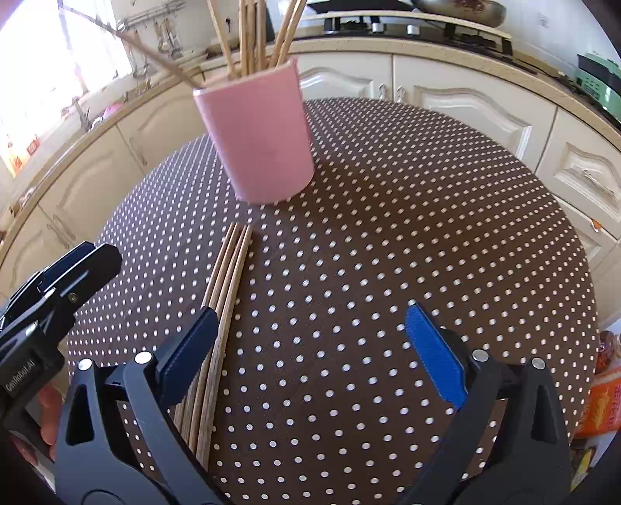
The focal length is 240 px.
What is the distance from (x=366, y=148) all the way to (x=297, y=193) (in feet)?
0.32

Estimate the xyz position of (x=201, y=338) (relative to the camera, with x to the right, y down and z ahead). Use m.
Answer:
(-0.049, 0.044, 0.091)

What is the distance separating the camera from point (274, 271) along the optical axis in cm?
16.4

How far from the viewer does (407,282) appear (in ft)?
0.47

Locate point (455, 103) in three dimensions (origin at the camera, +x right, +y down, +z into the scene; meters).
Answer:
(0.331, -0.314, 0.415)

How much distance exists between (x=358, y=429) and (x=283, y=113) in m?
0.20

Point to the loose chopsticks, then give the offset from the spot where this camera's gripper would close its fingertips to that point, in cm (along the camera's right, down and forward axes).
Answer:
(221, 311), offset (-6.2, 1.2, 1.8)

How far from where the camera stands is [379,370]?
11.4cm

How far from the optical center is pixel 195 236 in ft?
0.65

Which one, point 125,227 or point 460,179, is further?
point 125,227

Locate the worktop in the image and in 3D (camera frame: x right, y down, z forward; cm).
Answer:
[388,233], at (5.6, -0.4, 16.9)

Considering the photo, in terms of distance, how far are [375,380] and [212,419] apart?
9.8 centimetres

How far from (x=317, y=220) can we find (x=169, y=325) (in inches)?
5.58

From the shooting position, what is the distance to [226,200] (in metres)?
0.22

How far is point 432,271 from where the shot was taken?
14.5cm

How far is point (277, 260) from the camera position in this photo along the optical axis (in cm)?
17.0

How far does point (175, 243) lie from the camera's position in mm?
198

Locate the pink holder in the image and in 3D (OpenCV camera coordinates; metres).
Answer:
(256,144), at (-0.041, -0.070, 0.163)

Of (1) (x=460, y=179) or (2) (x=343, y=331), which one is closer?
(2) (x=343, y=331)

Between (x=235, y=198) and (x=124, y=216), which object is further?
(x=124, y=216)
